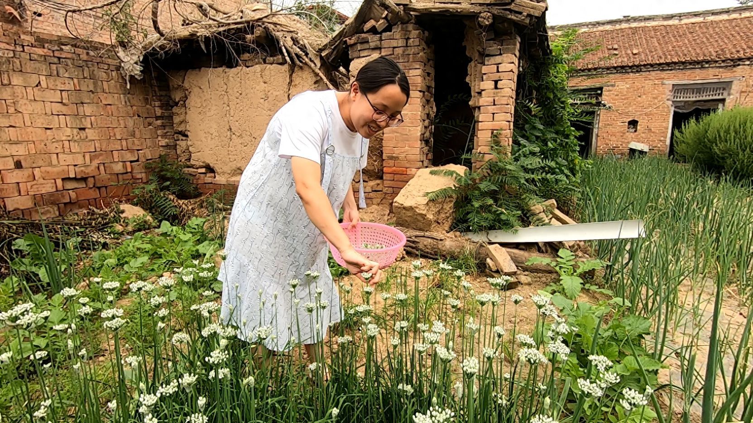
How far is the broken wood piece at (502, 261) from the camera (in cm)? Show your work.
Opposite edges: (491, 244), (511, 275)
True size ≈ 35.1 cm
Apparent size = √((511 − 491)² + (275 − 244)²) = 37 px
Focal length ≈ 410 px
Depth = focal length × true size ÷ apparent size = 410 × 35.1 ÷ 37 = 388.9 cm
